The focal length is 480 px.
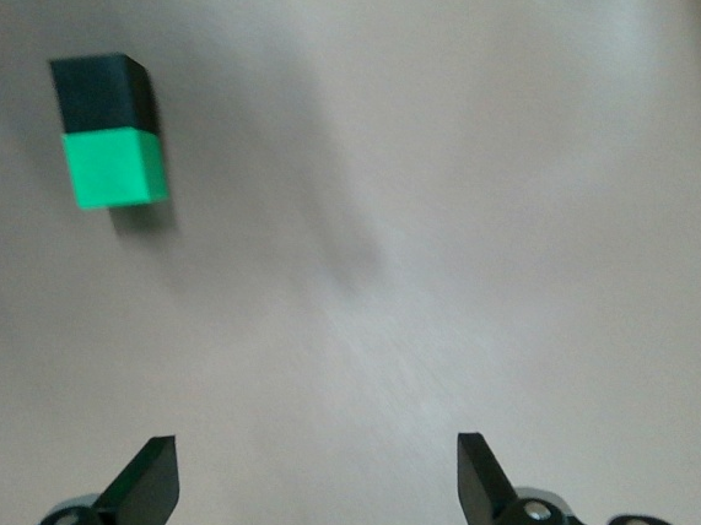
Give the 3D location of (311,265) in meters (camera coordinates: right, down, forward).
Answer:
(-0.023, 0.002, 0.280)

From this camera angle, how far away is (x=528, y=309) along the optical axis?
0.972 feet

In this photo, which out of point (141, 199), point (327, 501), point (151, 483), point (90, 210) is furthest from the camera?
point (327, 501)

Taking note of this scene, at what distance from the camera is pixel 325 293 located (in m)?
0.283

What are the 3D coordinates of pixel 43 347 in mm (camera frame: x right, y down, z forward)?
(-178, 50, 272)

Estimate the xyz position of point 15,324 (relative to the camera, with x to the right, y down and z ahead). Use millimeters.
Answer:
(-193, 36, 269)

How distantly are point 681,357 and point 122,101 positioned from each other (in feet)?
1.199

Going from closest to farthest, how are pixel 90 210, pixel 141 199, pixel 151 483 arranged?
pixel 151 483, pixel 141 199, pixel 90 210

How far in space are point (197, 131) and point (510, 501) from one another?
0.236 m

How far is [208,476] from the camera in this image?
0.292 m

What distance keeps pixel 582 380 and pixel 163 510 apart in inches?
10.49

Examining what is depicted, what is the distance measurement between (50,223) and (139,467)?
0.634 feet

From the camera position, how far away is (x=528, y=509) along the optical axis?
10.3 cm

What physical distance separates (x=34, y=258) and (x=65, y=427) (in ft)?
0.337

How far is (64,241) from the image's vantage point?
0.266m

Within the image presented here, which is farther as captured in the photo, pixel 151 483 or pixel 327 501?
pixel 327 501

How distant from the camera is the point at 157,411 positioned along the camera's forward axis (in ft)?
0.931

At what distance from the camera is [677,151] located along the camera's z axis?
0.291 meters

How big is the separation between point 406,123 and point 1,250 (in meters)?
0.240

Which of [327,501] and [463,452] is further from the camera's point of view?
[327,501]

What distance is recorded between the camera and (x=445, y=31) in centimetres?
26.9

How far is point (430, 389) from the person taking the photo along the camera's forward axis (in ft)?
0.976
